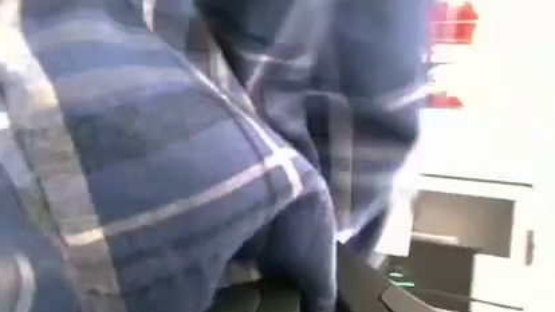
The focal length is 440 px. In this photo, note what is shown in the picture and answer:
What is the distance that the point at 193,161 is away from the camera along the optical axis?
3.30 inches

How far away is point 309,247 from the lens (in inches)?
3.16

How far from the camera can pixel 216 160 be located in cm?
8.4

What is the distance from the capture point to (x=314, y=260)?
0.08 metres

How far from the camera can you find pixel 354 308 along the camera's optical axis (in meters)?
0.07

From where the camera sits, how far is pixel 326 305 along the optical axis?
7.3 cm

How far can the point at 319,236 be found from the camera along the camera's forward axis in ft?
0.26

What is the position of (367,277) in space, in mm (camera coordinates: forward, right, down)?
(75, 15, 21)

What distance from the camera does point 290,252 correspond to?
8.3cm

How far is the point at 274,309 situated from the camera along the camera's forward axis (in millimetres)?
64

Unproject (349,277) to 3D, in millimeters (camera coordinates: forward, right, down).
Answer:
(76, 12, 21)
